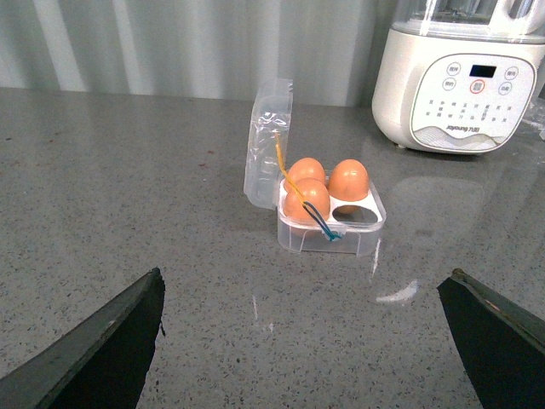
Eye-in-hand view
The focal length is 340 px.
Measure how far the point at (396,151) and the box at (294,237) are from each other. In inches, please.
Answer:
12.3
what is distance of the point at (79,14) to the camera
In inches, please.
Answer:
26.3
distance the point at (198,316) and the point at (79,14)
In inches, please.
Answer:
27.8
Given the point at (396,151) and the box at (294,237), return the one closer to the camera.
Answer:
box at (294,237)
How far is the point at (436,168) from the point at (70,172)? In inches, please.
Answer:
19.7
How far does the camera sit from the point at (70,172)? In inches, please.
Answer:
17.0
